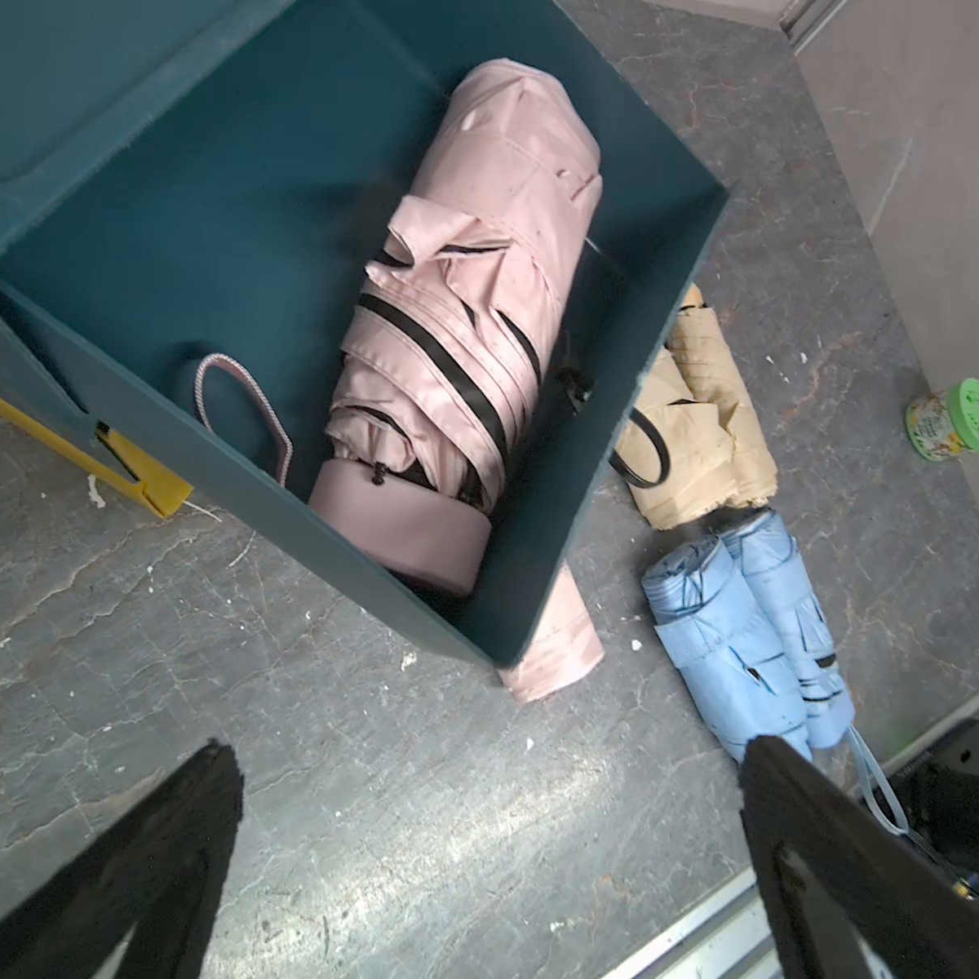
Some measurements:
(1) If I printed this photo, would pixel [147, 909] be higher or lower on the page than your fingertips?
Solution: lower
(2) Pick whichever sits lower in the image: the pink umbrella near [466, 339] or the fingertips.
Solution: the fingertips
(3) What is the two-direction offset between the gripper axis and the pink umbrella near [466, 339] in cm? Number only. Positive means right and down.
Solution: -0.7, -4.7
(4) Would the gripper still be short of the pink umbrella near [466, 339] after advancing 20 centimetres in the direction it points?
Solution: no
